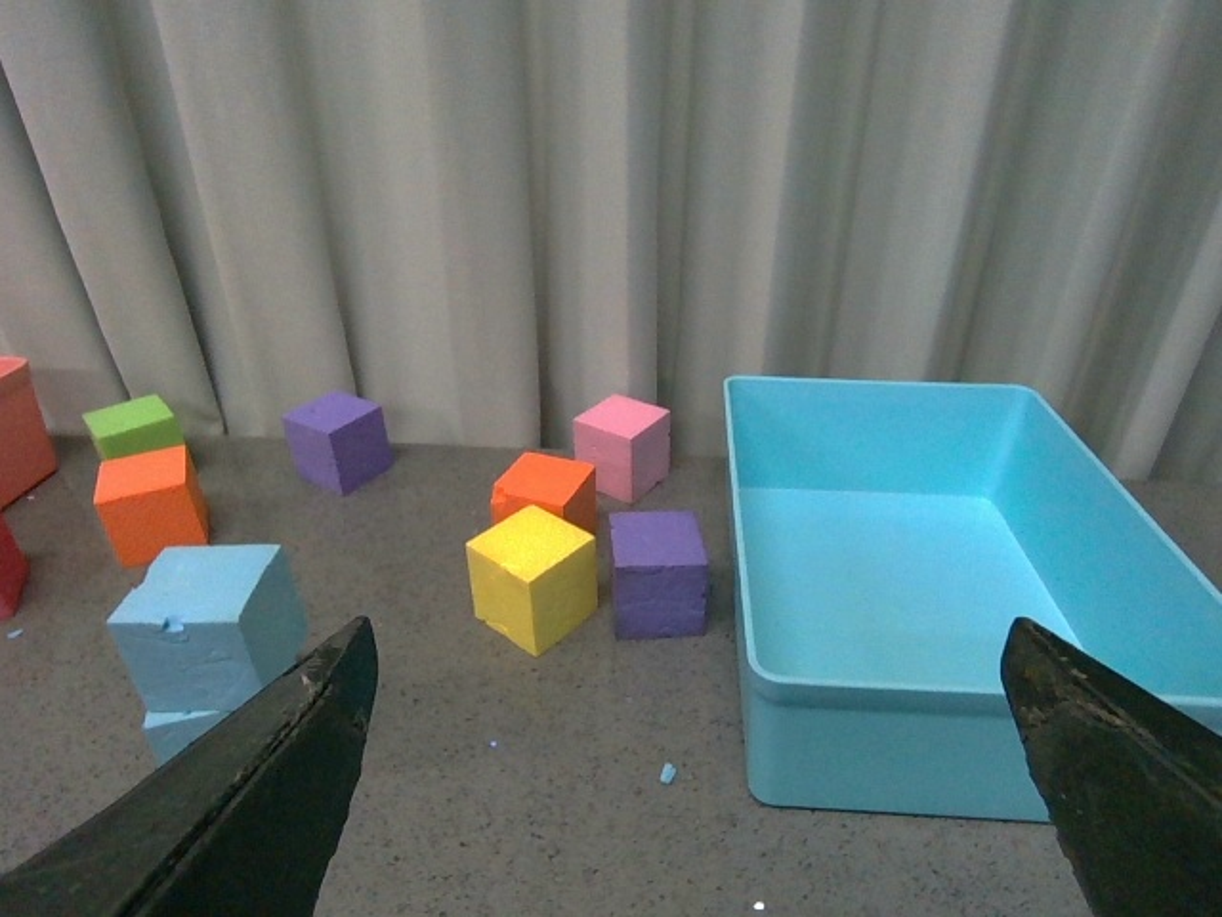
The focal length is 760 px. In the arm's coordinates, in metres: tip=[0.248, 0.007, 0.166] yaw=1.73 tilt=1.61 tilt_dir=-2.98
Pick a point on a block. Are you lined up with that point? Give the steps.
Block: at (531, 568)
Going straight down, the gripper lands: below the picture
Offset right in the picture ~ -0.063 m
Offset up in the picture ~ 0.301 m
Picture right, in the arm's axes = (cos(yaw), sin(yaw)) = (cos(1.73), sin(1.73)) = (-0.159, 0.987)
Picture up, in the arm's axes = (-sin(yaw), cos(yaw)) = (-0.987, -0.159)
Move = offset right * picture right + offset up * picture up = -0.063 * (-0.159, 0.987) + 0.301 * (-0.987, -0.159) = (-0.287, -0.110) m
New position = tip + move = (0.248, 0.007) + (-0.287, -0.110) = (-0.039, -0.103) m
Distance to move = sqrt((-0.287)**2 + (-0.110)**2) = 0.307 m
Lined up (within 0.02 m)? 0.307 >= 0.02, so no
